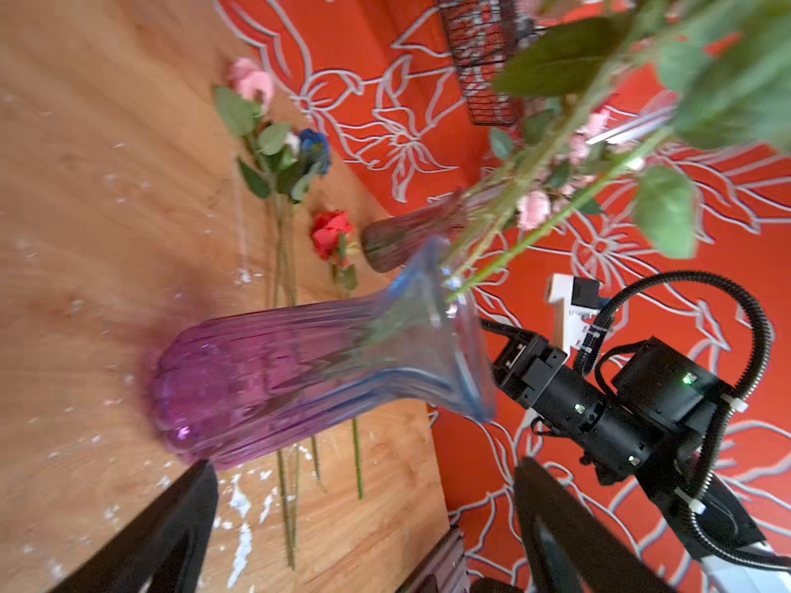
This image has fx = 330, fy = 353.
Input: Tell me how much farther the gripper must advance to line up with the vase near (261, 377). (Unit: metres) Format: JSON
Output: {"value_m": 0.101}
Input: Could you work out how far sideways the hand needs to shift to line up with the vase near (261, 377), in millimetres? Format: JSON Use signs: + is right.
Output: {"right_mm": -61}
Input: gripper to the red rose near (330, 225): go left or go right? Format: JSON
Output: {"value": "left"}
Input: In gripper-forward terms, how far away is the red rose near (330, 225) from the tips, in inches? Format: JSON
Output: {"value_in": 16.7}
